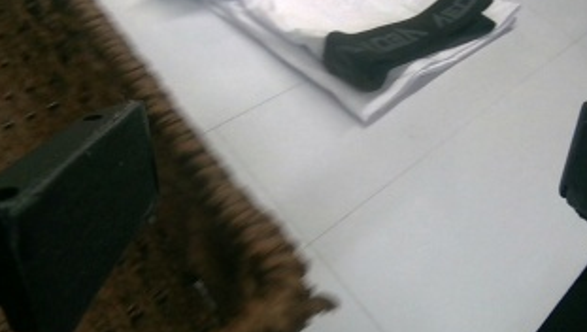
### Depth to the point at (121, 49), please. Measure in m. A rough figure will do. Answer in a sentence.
The distance from the camera to the point at (121, 49) is 0.12 meters.

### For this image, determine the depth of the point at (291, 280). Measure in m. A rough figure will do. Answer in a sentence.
In this image, the depth of the point at (291, 280) is roughly 0.08 meters.

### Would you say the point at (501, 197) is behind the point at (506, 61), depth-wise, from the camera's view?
no

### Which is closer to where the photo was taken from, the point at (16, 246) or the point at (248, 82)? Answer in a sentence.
Measured from the camera, the closer of the point at (16, 246) and the point at (248, 82) is the point at (16, 246).

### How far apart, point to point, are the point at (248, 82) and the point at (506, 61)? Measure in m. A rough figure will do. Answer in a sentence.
From the point at (248, 82) to the point at (506, 61) it is 0.20 meters.

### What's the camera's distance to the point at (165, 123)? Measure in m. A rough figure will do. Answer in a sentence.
Looking through the camera, the point at (165, 123) is about 0.10 meters away.

